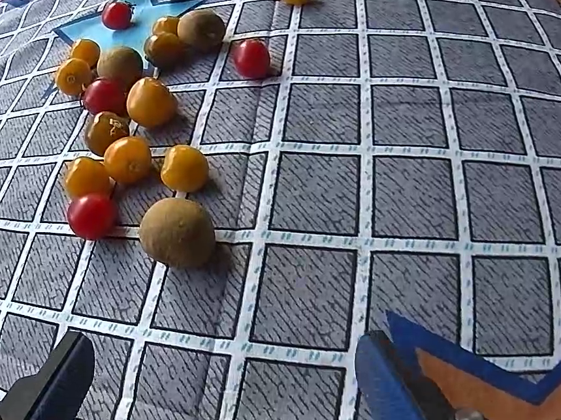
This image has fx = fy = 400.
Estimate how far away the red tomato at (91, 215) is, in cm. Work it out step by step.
True size ≈ 1.9 cm
Edges: (91, 194), (91, 239)
Size in pixels = 239 − 194 = 45 px
Distance from the camera = focal length × true size ÷ size in pixels = 400 × 1.9 ÷ 45 = 16.9 cm
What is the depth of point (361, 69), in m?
0.179
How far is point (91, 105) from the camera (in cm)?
20.1
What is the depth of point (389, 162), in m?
0.153
